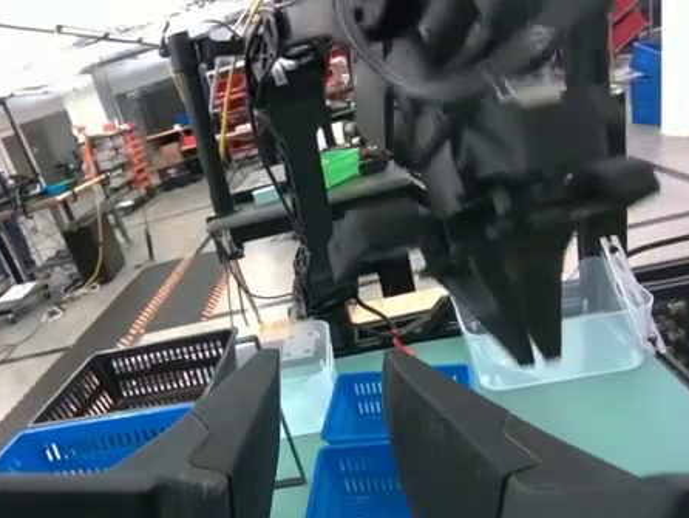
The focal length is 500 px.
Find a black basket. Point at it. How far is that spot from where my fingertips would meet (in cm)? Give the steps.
Where the fingertips would meet: pixel (333, 370), depth ≈ 11.0 cm
Black basket: pixel (161, 373), depth ≈ 47.6 cm
Forward = object depth − fingertip depth = 47.6 − 11.0 = 36.6 cm
Right of the fingertips ≈ -13.0 cm
Down from the fingertips ≈ 6.7 cm
Straight-line distance = √(forward² + right² + down²) = √(36.6² + (-13.0)² + 6.7²) = 39.4 cm
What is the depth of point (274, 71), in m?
0.53
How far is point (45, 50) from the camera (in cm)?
458.2
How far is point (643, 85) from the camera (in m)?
3.97
